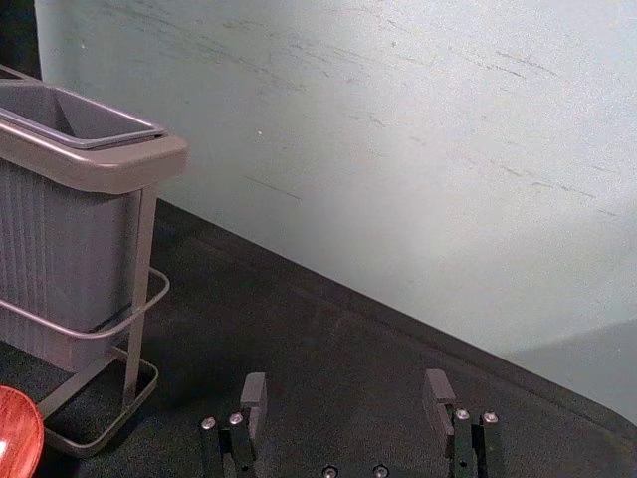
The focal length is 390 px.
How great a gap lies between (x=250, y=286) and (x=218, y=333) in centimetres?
8.9

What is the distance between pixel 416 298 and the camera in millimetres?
733

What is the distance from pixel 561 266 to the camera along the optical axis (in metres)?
0.628

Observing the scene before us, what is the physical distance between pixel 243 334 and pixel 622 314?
1.969 feet

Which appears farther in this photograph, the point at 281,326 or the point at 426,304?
the point at 426,304

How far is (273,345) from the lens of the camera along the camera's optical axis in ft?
1.566

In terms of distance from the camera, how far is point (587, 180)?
1.875ft

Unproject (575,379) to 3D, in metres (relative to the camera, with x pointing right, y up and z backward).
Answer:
(0.461, -0.251, -0.695)

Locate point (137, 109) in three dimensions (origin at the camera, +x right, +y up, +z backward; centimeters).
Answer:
(-35.7, 25.9, -77.2)

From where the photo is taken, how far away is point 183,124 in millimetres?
752

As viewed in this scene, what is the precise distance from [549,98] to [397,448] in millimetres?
505

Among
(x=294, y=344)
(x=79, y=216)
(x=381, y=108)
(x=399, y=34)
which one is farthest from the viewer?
(x=381, y=108)

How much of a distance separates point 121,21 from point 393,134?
54.3cm

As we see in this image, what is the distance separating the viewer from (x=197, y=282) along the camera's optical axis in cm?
56.0

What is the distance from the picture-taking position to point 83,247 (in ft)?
0.519

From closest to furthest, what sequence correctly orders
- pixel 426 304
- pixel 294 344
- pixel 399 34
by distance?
pixel 294 344
pixel 399 34
pixel 426 304

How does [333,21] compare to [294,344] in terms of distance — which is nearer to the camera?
[294,344]

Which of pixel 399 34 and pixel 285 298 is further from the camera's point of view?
pixel 399 34

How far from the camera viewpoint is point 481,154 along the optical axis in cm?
60.6

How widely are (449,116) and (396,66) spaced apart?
11.1cm

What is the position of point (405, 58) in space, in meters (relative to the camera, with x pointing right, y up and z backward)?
(0.132, 0.275, -0.590)

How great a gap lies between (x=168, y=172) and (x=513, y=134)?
0.560 m

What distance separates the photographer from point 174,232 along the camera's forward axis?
631 millimetres
